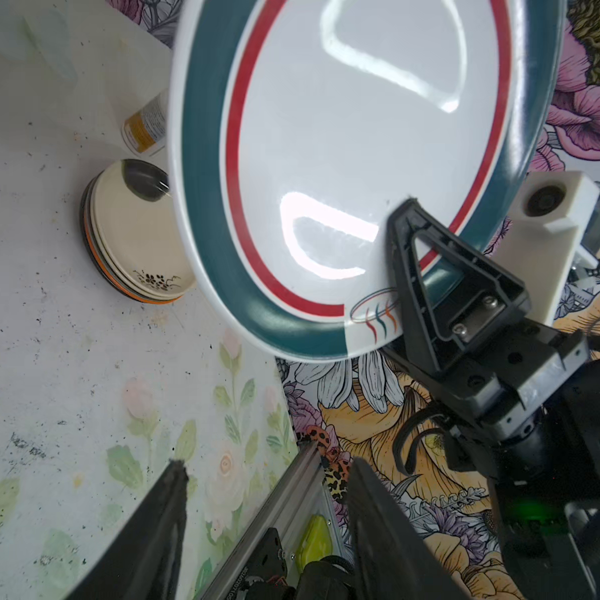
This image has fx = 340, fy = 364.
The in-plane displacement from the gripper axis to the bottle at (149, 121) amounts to 13.9 cm left and 7.4 cm up.
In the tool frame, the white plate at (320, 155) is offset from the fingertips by 2.2 cm right, 7.2 cm up and 8.1 cm forward.
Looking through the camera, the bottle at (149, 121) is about 40.9 cm away.
